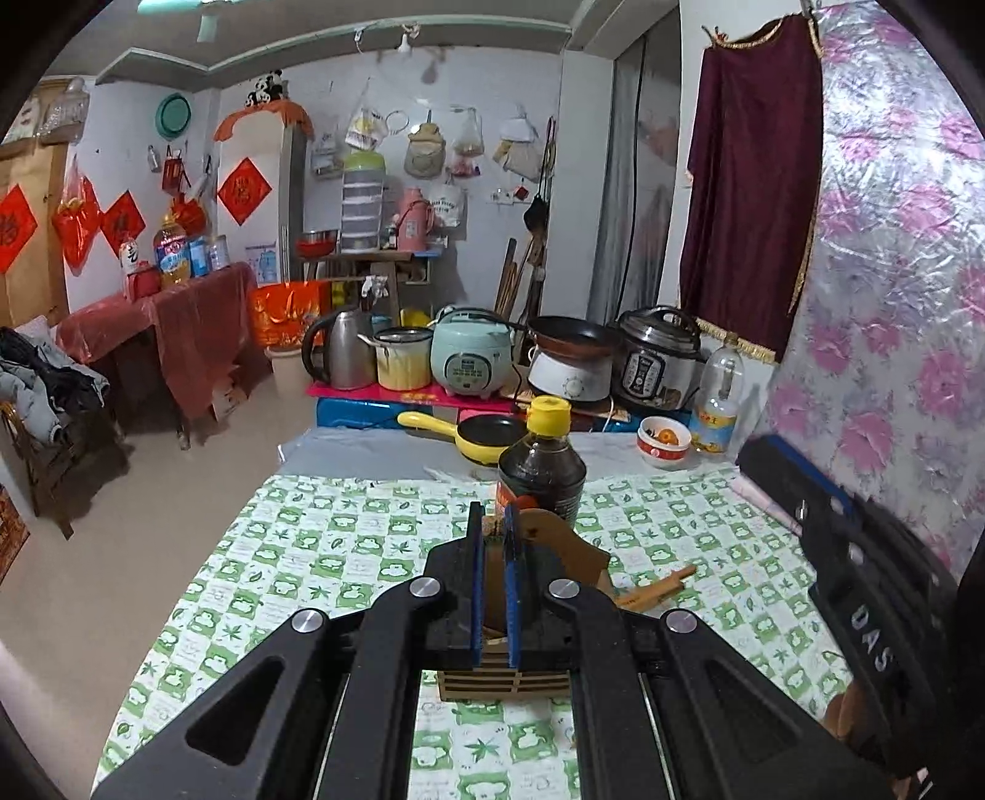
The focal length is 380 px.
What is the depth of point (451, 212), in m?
2.038
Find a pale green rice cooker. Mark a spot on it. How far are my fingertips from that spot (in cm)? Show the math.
Where the fingertips would meet: at (493, 517), depth: about 13.1 cm
Pale green rice cooker: at (470, 357), depth: about 91.7 cm
Ahead = object depth - fingertip depth = 91.7 - 13.1 = 78.6 cm
Right of the fingertips: about -5.8 cm
Down from the fingertips: about -18.6 cm
Straight-line distance = sqrt(ahead^2 + right^2 + down^2) = sqrt(78.6^2 + (-5.8)^2 + (-18.6)^2) = 81.0 cm
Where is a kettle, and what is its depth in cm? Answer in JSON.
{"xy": [342, 351], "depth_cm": 96.3}
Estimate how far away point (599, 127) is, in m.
1.687
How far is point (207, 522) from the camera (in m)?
1.053
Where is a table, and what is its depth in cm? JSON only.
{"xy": [307, 554], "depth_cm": 45.1}
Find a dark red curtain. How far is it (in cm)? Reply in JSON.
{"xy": [754, 179], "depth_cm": 66.1}
